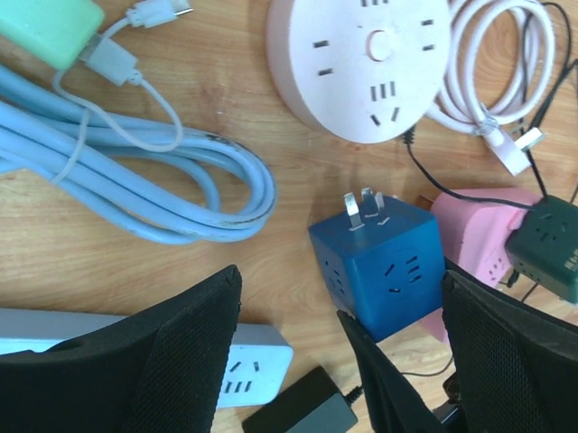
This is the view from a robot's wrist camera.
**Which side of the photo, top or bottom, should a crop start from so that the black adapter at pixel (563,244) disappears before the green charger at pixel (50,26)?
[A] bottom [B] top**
A

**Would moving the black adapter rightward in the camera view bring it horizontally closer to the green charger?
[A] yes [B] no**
B

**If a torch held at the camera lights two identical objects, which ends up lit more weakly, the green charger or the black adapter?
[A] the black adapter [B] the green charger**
A

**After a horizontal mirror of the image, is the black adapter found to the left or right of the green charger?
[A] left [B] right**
A

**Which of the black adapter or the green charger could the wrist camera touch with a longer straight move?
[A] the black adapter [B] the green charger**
A

